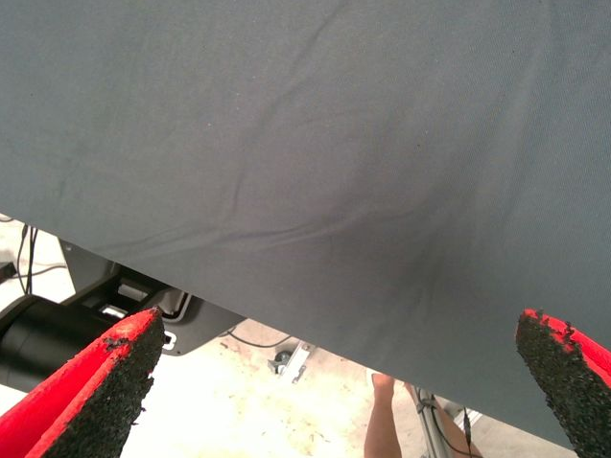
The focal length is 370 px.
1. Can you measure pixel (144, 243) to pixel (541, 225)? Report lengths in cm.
~29.1 centimetres
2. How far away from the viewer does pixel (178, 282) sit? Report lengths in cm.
About 27.3 centimetres from the camera.
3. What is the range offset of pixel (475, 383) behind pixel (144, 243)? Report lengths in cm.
Estimated 4.8 centimetres.
